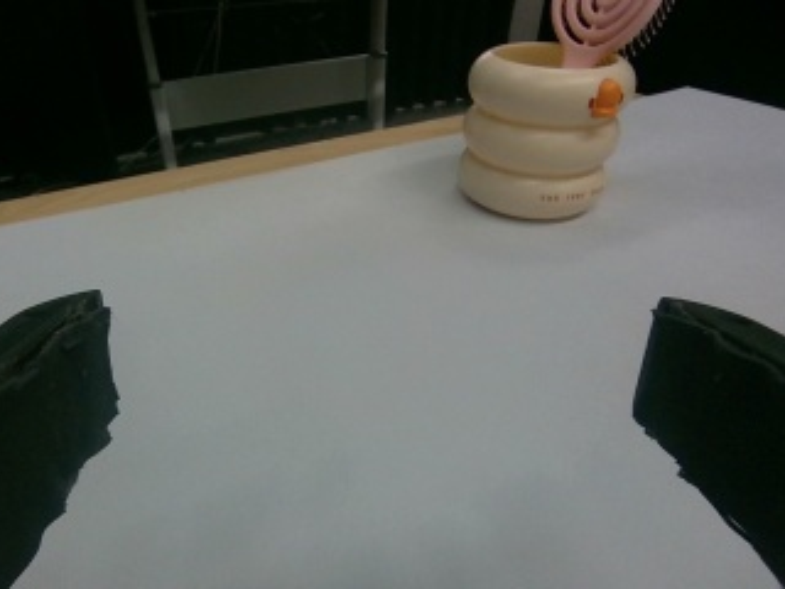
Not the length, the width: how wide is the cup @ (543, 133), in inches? 3.8in, roughly.
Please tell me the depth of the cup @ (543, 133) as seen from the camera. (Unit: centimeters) Estimated at 33.0cm.
